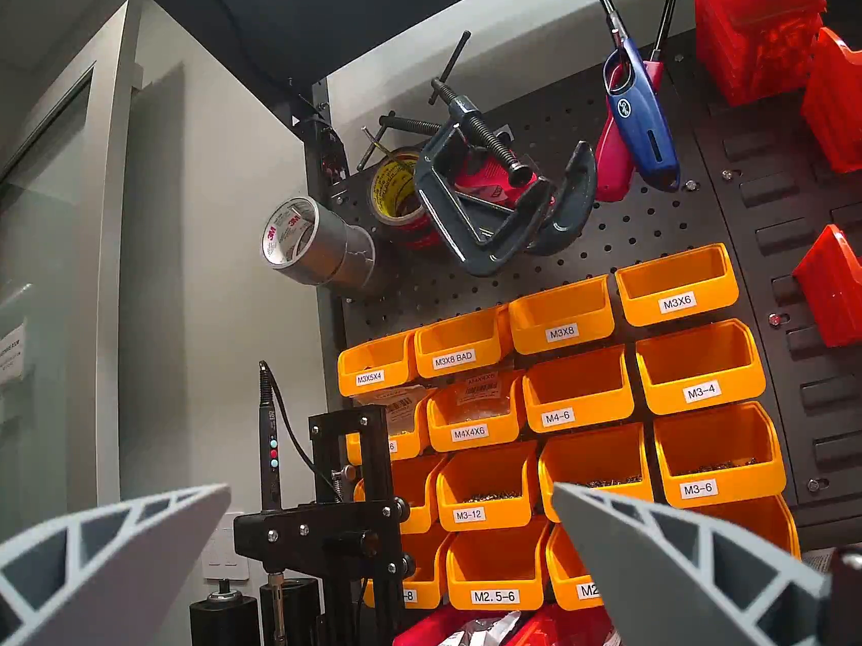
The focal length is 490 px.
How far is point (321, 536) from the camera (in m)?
0.41
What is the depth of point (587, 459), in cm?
44.0
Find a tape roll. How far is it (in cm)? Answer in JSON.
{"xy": [310, 245], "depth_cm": 51.4}
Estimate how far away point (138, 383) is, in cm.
109.3
